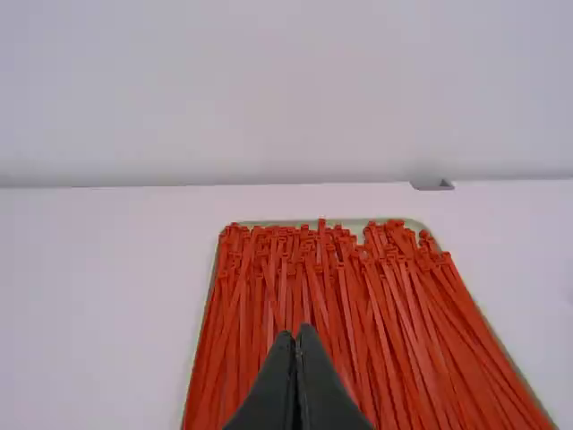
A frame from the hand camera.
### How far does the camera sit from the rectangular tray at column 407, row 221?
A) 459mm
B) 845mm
A) 459mm

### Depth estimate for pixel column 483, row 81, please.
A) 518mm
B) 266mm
A) 518mm

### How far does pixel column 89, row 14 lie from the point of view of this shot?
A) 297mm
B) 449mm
B) 449mm

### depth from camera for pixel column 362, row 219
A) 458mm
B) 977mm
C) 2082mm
A) 458mm

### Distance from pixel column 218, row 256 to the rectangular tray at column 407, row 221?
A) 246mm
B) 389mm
A) 246mm

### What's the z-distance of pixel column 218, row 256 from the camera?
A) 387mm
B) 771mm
A) 387mm

